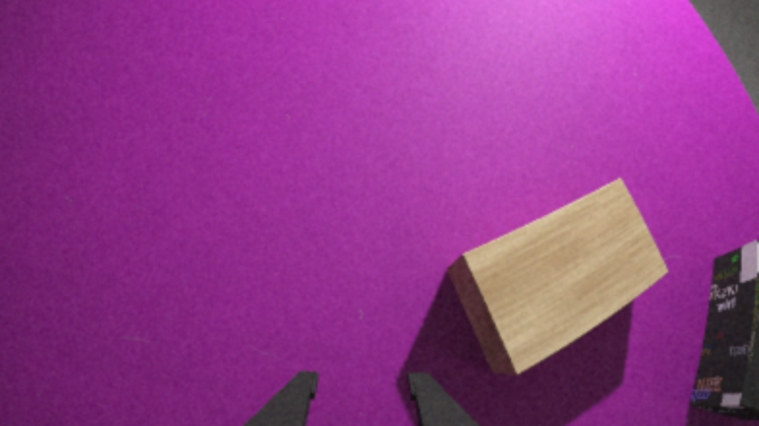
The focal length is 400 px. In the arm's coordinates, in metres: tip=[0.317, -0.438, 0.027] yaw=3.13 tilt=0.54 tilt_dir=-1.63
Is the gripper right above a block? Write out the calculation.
Block: at (556, 277)
Where the gripper would land: (362, 373)
Offset right in the image ≈ 0.087 m
Offset up in the image ≈ 0.039 m
Image right, in the arm's axes = (cos(yaw), sin(yaw)) = (cos(3.13), sin(3.13)) = (-1.000, 0.012)
Image up, in the arm's axes = (-sin(yaw), cos(yaw)) = (-0.012, -1.000)
Move = offset right × image right + offset up × image up = 0.087 × (-1.000, 0.012) + 0.039 × (-0.012, -1.000) = (-0.087, -0.038) m
Target = tip + move = (0.317, -0.438) + (-0.087, -0.038) = (0.230, -0.476) m
Distance to move = √((-0.087)² + (-0.038)²) = 0.095 m
Lined up (within 0.02 m)? 0.095 ≥ 0.02, so no
